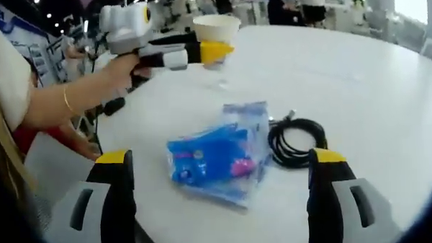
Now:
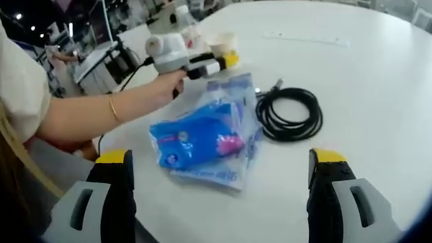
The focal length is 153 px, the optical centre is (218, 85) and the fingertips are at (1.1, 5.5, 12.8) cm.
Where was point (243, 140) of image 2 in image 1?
[255, 164]
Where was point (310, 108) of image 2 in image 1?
[317, 139]
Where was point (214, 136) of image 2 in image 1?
[228, 158]
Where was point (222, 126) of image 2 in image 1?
[238, 149]
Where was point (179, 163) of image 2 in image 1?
[192, 179]
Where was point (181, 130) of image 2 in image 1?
[197, 149]
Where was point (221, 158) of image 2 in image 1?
[232, 179]
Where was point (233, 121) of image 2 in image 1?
[248, 146]
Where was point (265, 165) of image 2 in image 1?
[272, 188]
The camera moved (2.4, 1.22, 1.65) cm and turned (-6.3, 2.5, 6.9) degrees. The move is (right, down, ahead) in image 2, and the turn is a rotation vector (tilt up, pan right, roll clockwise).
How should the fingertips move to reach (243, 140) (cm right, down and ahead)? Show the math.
In image 1: (255, 164)
Lens distortion: too large to triangulate
Depth by eye: about 19.8 cm
Right of the camera: about 3.4 cm
Down from the camera: about 7.5 cm
From the fingertips = (right, down, depth) - fingertips = (3.4, 7.5, 19.8) - (1.1, 5.5, 12.8) = (2.3, 2.0, 7.0) cm
If I closed now, would that point be between the fingertips? no
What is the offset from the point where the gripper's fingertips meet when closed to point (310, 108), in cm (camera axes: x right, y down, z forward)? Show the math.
In image 1: (317, 139)
Lens distortion: too large to triangulate
Depth by eye: about 21.8 cm
Right of the camera: about 15.2 cm
Down from the camera: about 3.8 cm
From the fingertips = (right, down, depth) - fingertips = (15.2, 3.8, 21.8) - (1.1, 5.5, 12.8) = (14.1, -1.7, 9.0) cm
If I closed now, would that point be between the fingertips? no
